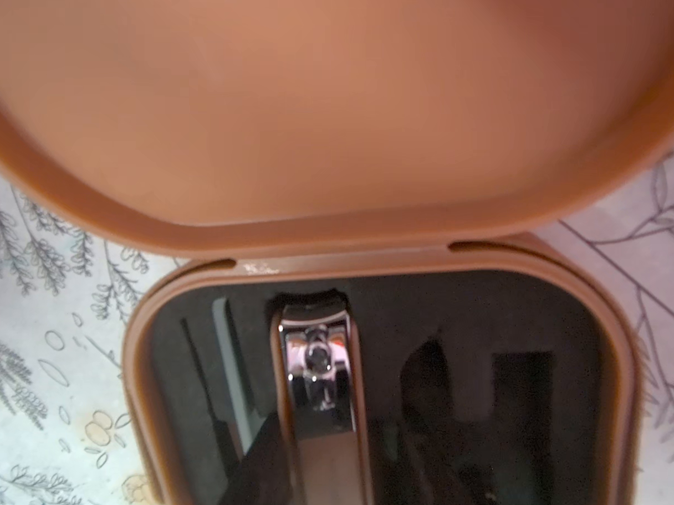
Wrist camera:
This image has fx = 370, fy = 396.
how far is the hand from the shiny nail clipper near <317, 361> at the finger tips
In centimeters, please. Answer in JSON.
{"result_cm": 2.5}
